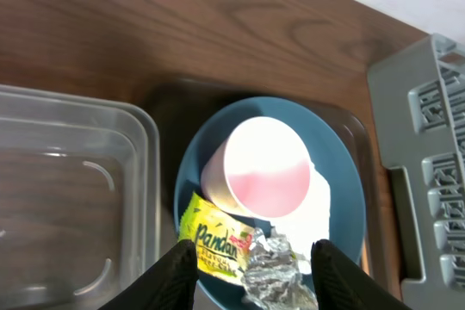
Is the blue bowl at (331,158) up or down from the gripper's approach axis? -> down
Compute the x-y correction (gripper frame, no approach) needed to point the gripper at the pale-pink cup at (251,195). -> left: 0.3 centimetres, then down: 4.0 centimetres
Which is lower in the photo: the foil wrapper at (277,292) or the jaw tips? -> the foil wrapper at (277,292)
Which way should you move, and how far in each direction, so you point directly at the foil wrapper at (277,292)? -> right: 1.8 centimetres, then down: 12.7 centimetres
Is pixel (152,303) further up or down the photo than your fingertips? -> down
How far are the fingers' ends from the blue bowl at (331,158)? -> ~23.2 centimetres
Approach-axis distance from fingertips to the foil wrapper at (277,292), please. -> ~8.3 centimetres
